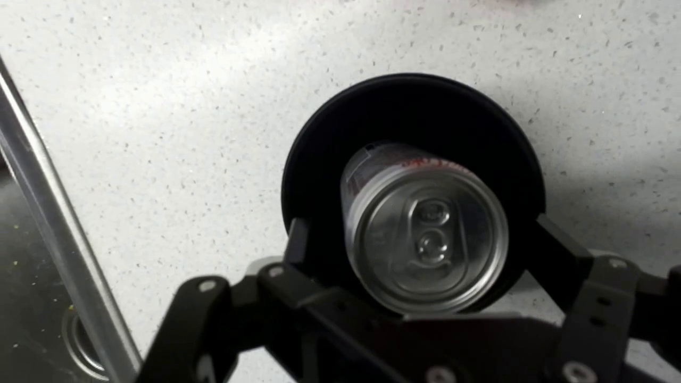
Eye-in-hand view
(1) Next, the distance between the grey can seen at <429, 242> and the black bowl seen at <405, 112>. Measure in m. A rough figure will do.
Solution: ~0.06 meters
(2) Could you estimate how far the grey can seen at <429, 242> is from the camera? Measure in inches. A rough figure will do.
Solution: ~5 inches
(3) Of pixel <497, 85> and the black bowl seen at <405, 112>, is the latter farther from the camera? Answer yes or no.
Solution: No
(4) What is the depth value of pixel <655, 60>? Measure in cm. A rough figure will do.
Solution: ~20 centimeters
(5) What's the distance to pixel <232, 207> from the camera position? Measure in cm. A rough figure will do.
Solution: ~27 centimeters
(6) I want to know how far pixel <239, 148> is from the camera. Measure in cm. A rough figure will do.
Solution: ~26 centimeters
